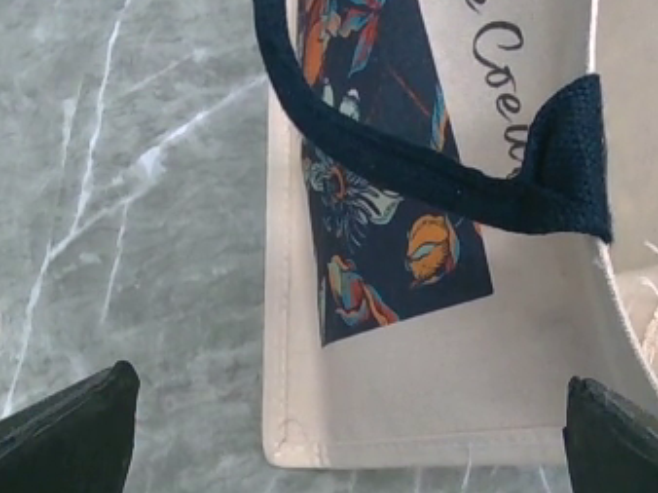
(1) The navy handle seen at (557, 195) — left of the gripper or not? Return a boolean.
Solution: False
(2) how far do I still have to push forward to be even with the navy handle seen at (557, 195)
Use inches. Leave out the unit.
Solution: 1.7
